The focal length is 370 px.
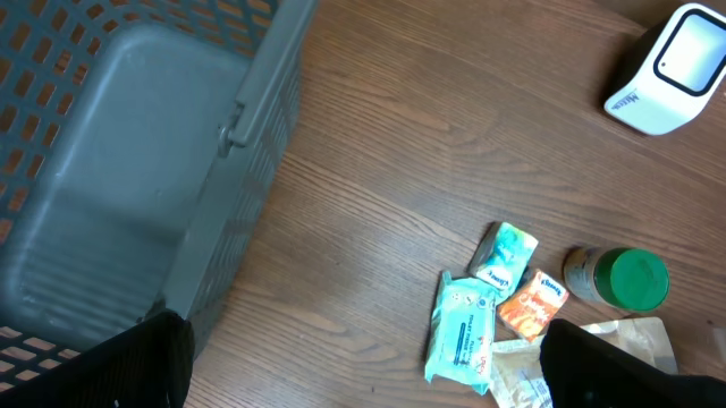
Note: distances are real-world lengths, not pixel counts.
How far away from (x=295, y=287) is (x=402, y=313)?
131 mm

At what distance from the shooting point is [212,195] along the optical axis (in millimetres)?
187

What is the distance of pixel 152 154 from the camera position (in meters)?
0.418

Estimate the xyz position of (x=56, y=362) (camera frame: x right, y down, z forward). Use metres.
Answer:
(-0.294, 0.149, 0.346)

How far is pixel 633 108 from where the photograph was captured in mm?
453

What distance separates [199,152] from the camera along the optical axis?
1.388 feet

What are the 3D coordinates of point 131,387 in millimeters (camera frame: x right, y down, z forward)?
(-49, 38, 77)

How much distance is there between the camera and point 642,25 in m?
0.504

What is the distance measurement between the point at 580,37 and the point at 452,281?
37.5 centimetres

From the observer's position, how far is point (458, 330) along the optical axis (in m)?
0.422

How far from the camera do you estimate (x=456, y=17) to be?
485 mm

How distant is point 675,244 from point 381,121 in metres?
0.417

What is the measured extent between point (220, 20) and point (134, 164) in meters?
0.188

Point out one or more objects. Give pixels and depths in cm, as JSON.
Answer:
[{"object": "grey basket", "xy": [125, 170], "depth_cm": 41.4}]

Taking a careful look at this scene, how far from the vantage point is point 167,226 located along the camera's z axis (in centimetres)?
41.2

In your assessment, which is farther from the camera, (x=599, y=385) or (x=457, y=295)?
(x=457, y=295)

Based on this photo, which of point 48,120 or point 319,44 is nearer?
point 48,120

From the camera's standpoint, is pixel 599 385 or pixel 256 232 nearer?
pixel 599 385
